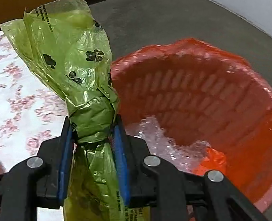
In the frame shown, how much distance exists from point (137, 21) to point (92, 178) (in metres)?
1.437

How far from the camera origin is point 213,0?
1540 millimetres

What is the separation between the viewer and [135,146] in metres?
0.097

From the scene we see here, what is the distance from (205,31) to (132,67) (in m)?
1.147

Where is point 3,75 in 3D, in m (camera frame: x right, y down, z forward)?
(-0.230, -0.054, 0.309)

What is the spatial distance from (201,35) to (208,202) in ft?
4.337

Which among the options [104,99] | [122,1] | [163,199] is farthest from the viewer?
[122,1]

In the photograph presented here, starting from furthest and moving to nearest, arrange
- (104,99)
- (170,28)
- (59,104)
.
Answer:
(170,28)
(59,104)
(104,99)

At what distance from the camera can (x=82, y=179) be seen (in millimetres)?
106

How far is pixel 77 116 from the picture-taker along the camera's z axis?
0.104 metres

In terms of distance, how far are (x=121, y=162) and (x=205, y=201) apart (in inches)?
1.53

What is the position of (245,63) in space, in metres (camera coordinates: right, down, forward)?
(0.179, -0.065, 0.298)

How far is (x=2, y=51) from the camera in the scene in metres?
0.358

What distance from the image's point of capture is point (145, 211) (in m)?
0.104

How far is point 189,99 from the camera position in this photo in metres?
0.378

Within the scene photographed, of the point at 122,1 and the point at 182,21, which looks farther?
the point at 122,1

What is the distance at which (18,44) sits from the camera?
0.400 feet

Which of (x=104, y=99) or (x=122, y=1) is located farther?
(x=122, y=1)

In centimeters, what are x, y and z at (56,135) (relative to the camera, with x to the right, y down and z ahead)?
(-9.3, 3.2, 23.5)

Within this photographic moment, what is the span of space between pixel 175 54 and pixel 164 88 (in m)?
0.067

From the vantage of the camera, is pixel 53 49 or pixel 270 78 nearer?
pixel 53 49

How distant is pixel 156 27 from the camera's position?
1.314m

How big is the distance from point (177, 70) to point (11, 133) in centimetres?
27.0
